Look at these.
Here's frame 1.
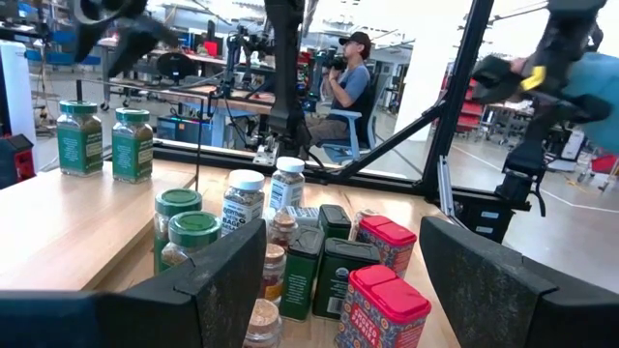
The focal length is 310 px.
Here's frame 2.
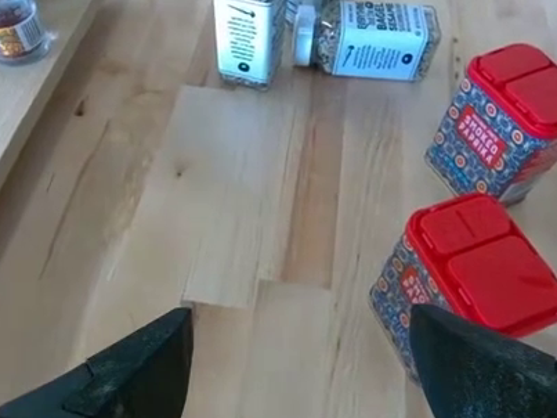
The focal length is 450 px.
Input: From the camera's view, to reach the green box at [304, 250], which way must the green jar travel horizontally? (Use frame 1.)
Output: right
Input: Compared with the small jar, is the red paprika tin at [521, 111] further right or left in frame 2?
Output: right
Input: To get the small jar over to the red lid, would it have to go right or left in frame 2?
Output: right
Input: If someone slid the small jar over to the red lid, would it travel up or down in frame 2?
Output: down
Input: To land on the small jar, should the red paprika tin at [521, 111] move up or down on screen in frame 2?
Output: up
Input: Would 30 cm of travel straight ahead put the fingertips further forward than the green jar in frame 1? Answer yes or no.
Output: yes
